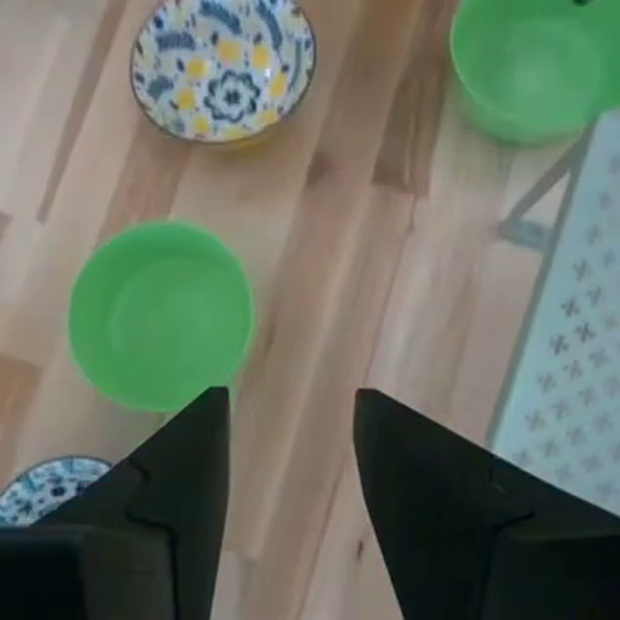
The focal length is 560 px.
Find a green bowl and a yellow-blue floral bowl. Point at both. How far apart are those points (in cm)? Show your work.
Green bowl: at (555, 57), depth ≈ 37.5 cm
Yellow-blue floral bowl: at (223, 66), depth ≈ 40.2 cm
Difference in the image plane ≈ 22.5 cm
Depth difference = 40.2 - 37.5 = 2.7 cm
Total distance = sqrt(difference in the image plane^2 + depth difference^2) = sqrt(22.5^2 + 2.7^2) = 22.7 cm
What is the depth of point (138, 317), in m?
0.391
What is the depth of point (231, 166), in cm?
40.2
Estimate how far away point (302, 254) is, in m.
0.383
